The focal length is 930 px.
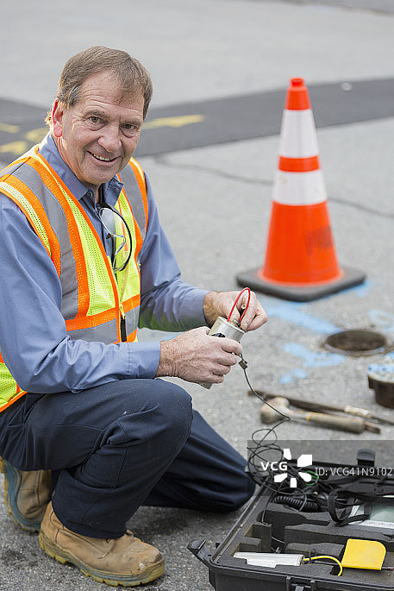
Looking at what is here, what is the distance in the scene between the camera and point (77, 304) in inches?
106

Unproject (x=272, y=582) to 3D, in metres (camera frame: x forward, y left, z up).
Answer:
(2.41, -0.20, -0.74)

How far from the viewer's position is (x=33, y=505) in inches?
116

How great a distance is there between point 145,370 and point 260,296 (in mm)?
2343

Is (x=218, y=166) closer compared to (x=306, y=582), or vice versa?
(x=306, y=582)

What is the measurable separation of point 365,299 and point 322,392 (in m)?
1.04

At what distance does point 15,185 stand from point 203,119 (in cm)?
607

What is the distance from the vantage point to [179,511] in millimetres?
3147

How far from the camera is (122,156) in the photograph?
271 centimetres

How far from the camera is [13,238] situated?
98.4 inches

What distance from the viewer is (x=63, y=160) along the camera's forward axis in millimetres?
2706

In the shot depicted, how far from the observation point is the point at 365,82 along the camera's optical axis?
9.89 meters

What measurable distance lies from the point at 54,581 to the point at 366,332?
7.22ft

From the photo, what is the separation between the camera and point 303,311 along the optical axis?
4703 millimetres

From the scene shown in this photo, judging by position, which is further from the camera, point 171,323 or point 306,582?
point 171,323

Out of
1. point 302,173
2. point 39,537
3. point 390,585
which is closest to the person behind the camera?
point 390,585

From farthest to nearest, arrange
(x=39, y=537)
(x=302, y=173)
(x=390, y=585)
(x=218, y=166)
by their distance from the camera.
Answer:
(x=218, y=166) > (x=302, y=173) > (x=39, y=537) > (x=390, y=585)

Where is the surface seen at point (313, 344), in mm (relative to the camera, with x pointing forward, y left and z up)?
(4369, -545, -230)

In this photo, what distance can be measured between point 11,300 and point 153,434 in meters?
0.52

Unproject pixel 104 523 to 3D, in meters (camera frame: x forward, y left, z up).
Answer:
(2.70, 0.27, -0.66)

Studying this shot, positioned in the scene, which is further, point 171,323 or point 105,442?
point 171,323

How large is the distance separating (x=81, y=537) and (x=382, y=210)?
4035 mm

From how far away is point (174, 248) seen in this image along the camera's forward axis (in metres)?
5.57
